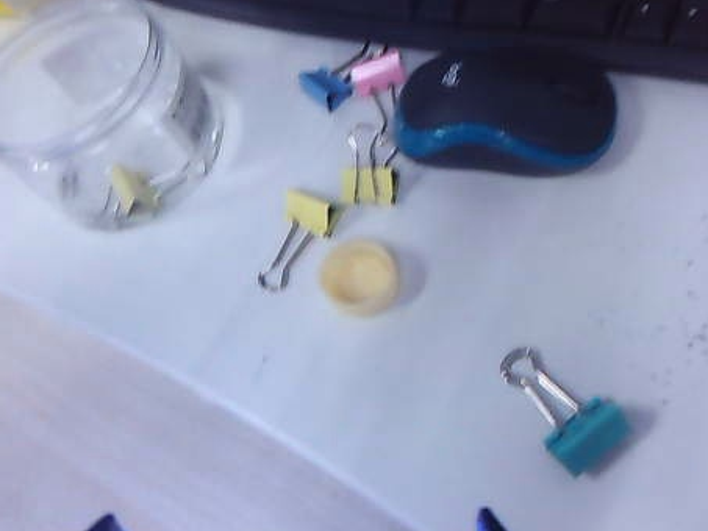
Query: Which one is closer up, the surface at (x=500, y=169) or the surface at (x=22, y=420)?
Result: surface at (x=500, y=169)
Query: What's the z-distance of the surface at (x=394, y=206) from the camera? In meters, please. Leave out the unit.
Result: 0.324
Query: Work out whether the surface at (x=357, y=334) or the surface at (x=233, y=463) is the more distant one.
Result: surface at (x=233, y=463)
Query: What distance separates the surface at (x=485, y=217) from the camera? In meters, please. Leave out the unit.
Result: 0.308
Query: Distance of the surface at (x=202, y=272) from the lens? In meters, please. Leave out the unit.
Result: 0.340
Query: Tell me the distance between the surface at (x=394, y=206) and the surface at (x=233, y=463). In meters, please. Leave out the unit.
Result: 0.148
